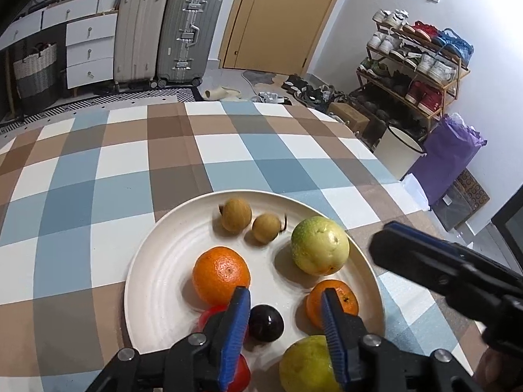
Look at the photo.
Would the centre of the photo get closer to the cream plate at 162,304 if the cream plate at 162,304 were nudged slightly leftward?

no

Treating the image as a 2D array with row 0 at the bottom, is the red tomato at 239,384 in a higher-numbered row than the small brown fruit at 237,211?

no

